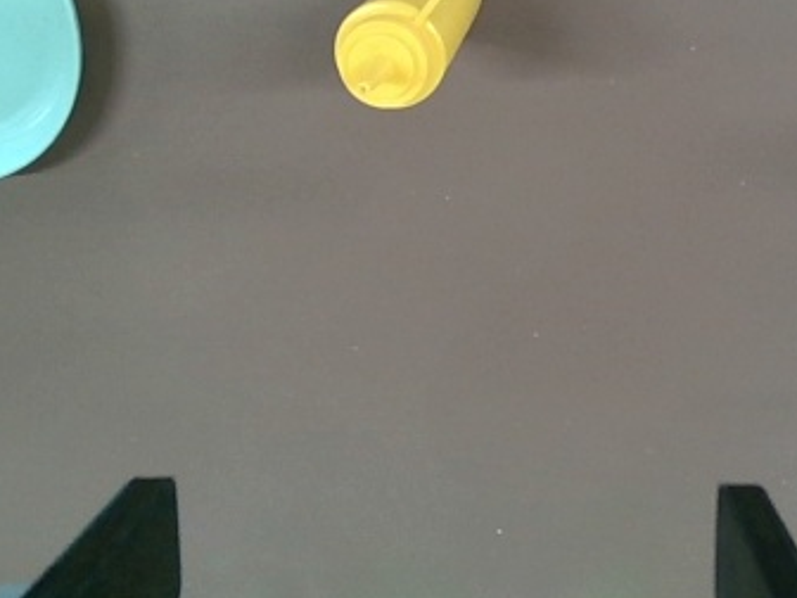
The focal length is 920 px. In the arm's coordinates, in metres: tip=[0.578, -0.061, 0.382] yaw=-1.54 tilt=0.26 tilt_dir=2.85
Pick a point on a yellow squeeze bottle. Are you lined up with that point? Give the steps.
Yellow squeeze bottle: pixel (402, 36)
Going straight down, the gripper lands at: (545, 36)
Error right in the image ≈ -0.052 m
Error up in the image ≈ 0.033 m
Image right, in the arm's axes = (cos(yaw), sin(yaw)) = (cos(-1.54), sin(-1.54)) = (0.031, -1.000)
Image up, in the arm's axes = (-sin(yaw), cos(yaw)) = (1.000, 0.031)
Move = error right * image right + error up * image up = -0.052 * (0.031, -1.000) + 0.033 * (1.000, 0.031) = (0.031, 0.053) m
Goal = tip + move = (0.578, -0.061) + (0.031, 0.053) = (0.609, -0.008) m
Length of the move = sqrt(0.031^2 + 0.053^2) = 0.061 m
Lined up (within 0.02 m)? 0.061 >= 0.02, so no
